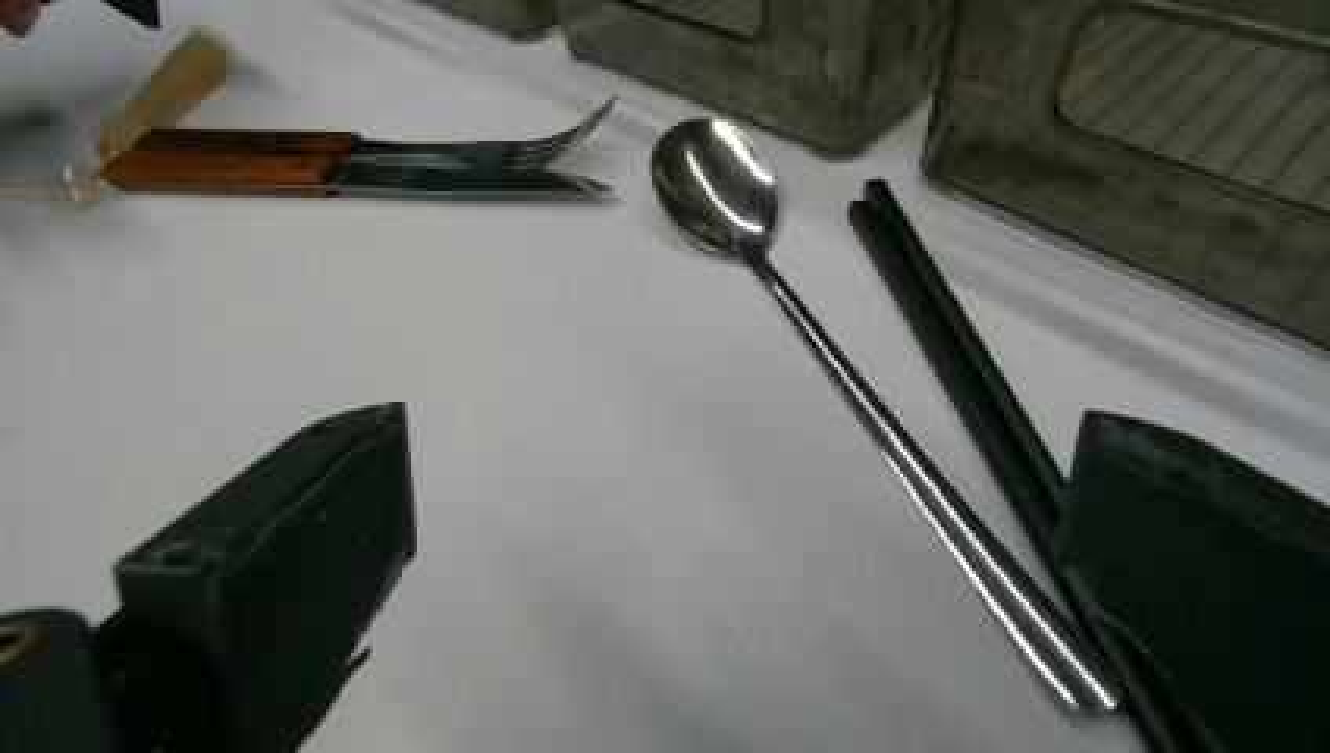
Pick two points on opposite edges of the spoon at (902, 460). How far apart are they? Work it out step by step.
True size ≈ 17.4 cm
Edge pixels: (674, 126), (1067, 702)
Size in pixels = sqrt((1067 - 674)^2 + (702 - 126)^2) = 697 px
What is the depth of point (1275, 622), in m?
0.06
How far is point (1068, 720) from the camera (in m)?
0.12
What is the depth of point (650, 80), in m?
0.27
